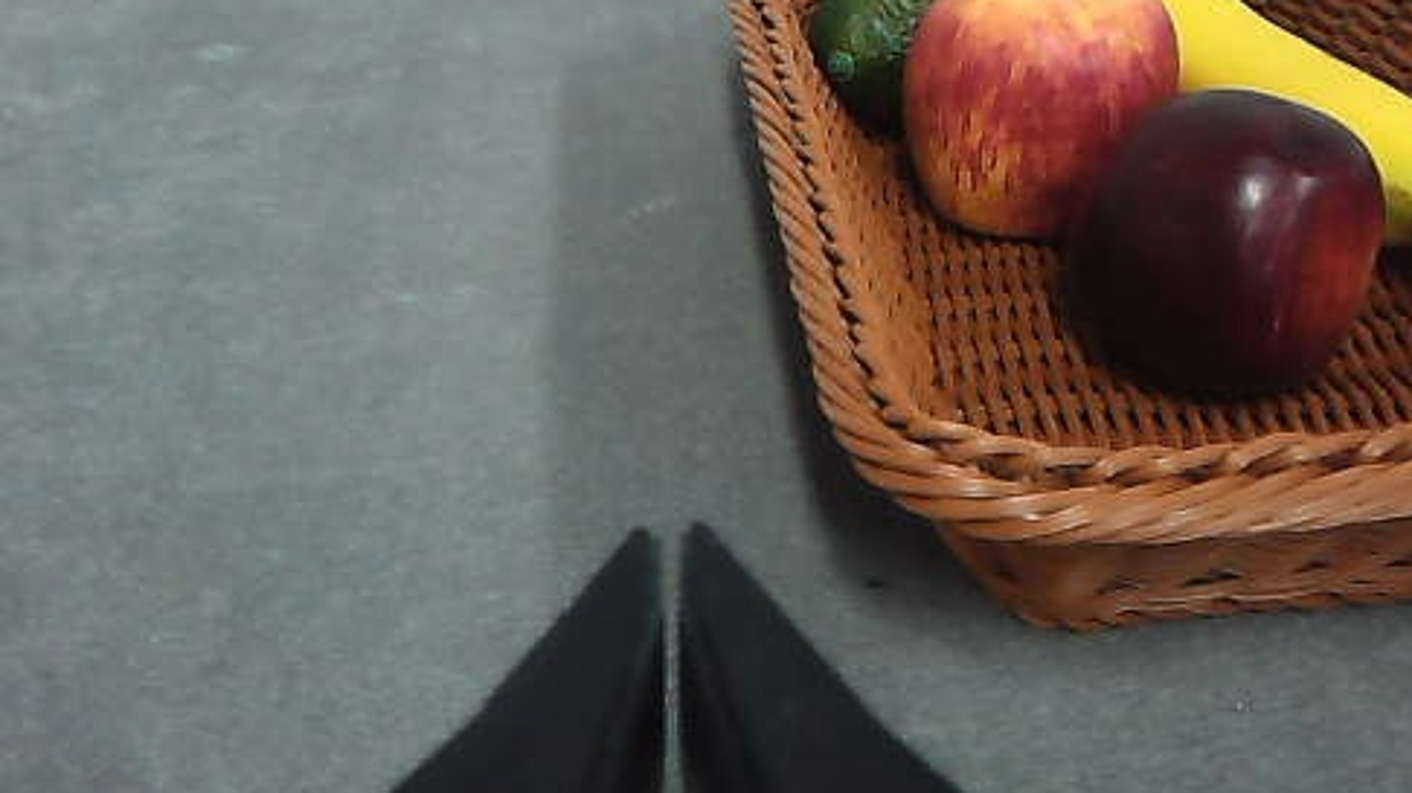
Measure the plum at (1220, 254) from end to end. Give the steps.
Physical size ≈ 6.7 cm
Endpoints: (1155, 386), (1295, 105)
Size in the image = sqrt((1295 - 1155)^2 + (386 - 105)^2) = 314 px
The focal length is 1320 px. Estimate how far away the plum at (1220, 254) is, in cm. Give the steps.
Depth = focal length * physical size / size in the image = 1320 * 6.7 / 314 = 28.2 cm
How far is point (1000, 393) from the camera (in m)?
0.304
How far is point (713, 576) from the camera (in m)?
0.110
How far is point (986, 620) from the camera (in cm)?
26.2
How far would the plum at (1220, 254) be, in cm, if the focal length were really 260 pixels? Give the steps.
Depth = focal length * physical size / size in the image = 260 * 6.7 / 314 = 5.5 cm
